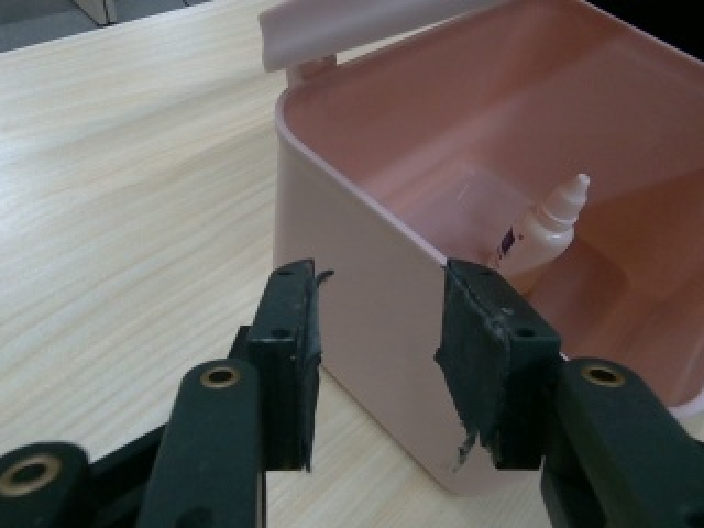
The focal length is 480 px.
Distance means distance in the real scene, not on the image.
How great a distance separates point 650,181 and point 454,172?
123 millimetres

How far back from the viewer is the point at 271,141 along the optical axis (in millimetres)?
345

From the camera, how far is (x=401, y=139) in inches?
10.75

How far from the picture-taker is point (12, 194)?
275 millimetres

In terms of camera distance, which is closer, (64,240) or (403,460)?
(403,460)

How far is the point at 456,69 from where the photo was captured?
264mm

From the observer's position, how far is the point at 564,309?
11.60 inches

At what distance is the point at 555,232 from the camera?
256 mm

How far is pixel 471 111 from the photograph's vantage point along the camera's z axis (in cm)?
31.5

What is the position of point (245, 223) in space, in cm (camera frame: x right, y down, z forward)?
(-6.6, -2.5, 29.4)

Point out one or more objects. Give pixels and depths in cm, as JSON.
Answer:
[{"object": "small white dropper bottle", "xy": [540, 234], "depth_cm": 25.8}]

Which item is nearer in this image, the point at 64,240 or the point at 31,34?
the point at 64,240

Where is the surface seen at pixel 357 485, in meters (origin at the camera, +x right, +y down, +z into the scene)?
(0.002, 0.099, 0.214)

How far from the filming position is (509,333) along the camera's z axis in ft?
0.230

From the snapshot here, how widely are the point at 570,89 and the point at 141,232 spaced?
10.58 inches

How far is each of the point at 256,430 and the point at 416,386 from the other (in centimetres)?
13.5

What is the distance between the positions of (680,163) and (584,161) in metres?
0.052

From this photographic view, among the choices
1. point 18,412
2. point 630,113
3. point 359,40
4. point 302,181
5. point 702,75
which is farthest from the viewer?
point 630,113
